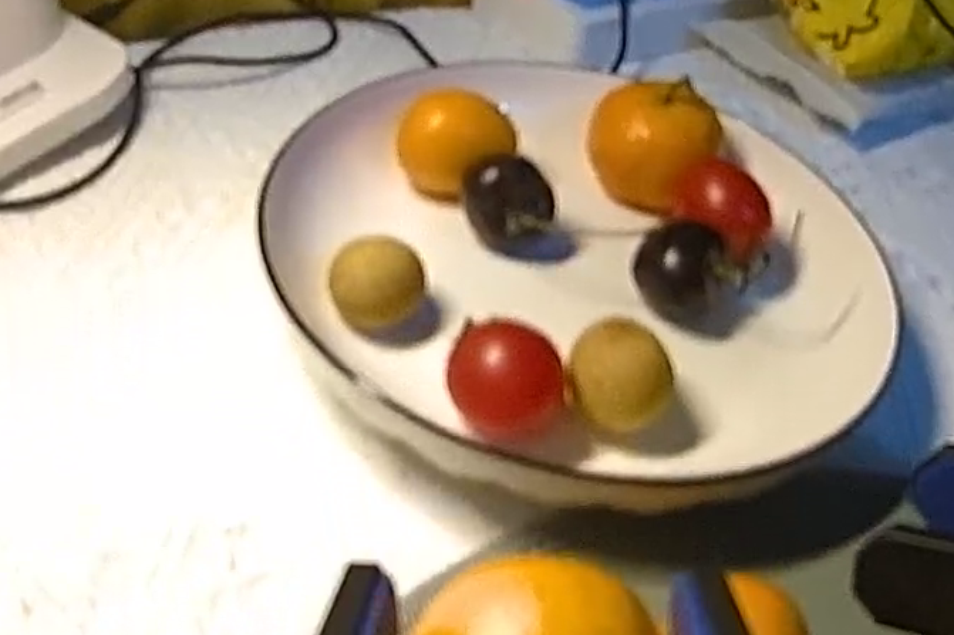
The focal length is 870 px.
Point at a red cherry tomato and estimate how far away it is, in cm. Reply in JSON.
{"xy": [505, 372], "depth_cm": 18.8}
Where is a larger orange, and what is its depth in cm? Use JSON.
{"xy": [647, 128], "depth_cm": 25.7}
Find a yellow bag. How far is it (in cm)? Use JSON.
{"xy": [853, 6], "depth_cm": 34.1}
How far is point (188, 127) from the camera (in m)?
0.284
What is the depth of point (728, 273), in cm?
23.2
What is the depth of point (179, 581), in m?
0.168
